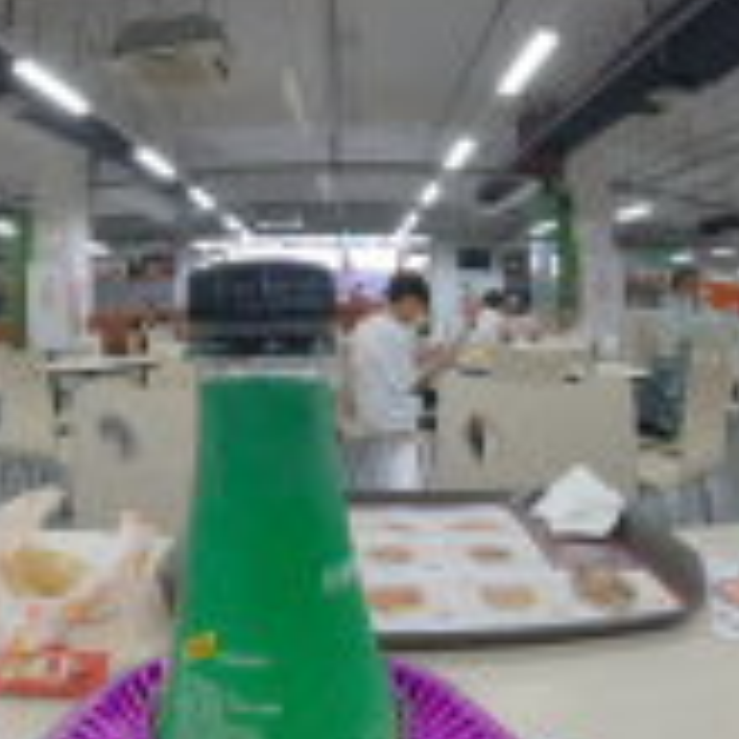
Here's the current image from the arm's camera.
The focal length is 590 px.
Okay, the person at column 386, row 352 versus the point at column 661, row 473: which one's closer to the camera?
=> the point at column 661, row 473
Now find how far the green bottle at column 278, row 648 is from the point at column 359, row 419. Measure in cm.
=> 252.6 cm
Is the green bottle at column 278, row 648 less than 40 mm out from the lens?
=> no
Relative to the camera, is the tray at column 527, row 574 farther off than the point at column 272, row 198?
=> no
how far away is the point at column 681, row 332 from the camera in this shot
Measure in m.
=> 6.006 m
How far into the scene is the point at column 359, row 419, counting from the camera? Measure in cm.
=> 260.6 cm
